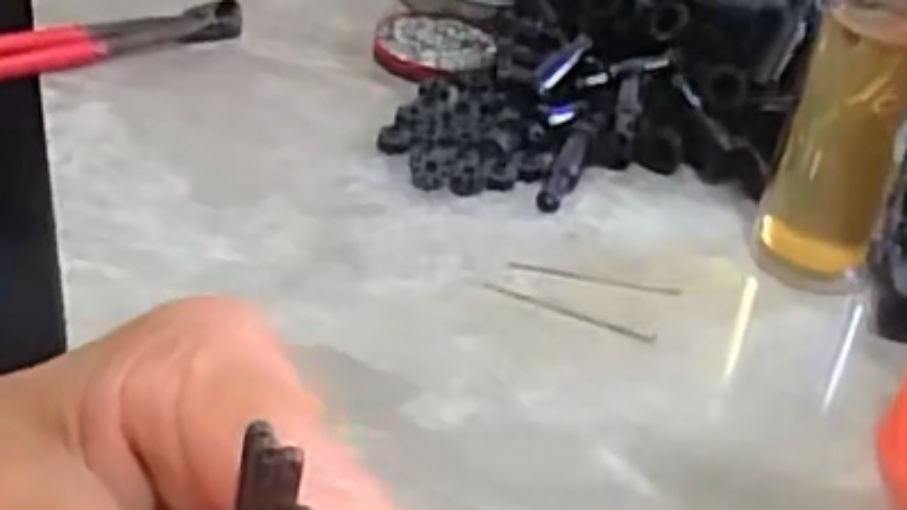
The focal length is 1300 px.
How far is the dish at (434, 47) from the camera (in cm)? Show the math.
Endpoints: (372, 40), (495, 58)
True size ≈ 7.8 cm
Apparent size = √((495 - 372)² + (58 - 40)²) = 124 px
Depth = focal length × true size / apparent size = 1300 × 7.8 / 124 = 81.8 cm
